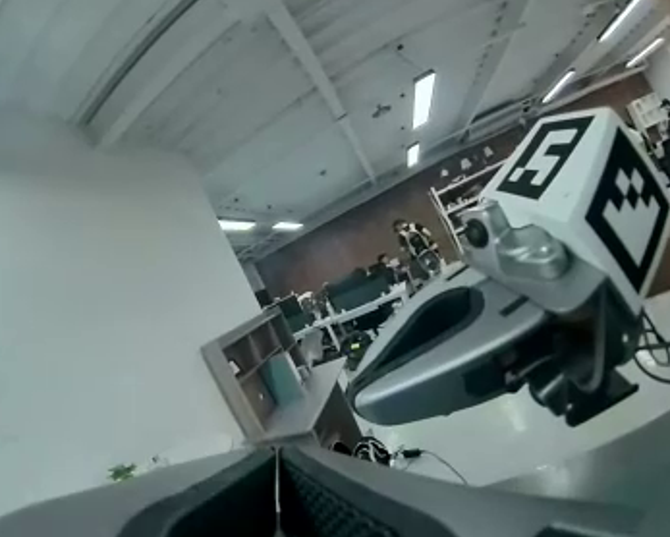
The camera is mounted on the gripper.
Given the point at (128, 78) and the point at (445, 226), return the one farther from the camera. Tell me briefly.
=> The point at (445, 226).
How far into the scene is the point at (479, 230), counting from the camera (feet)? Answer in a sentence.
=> The point at (479, 230) sits about 0.5 feet away.
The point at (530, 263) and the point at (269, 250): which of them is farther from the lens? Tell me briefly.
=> The point at (269, 250), I'd say.
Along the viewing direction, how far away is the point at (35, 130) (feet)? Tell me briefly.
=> 3.3 feet.
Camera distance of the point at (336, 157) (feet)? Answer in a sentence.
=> That's 14.1 feet.
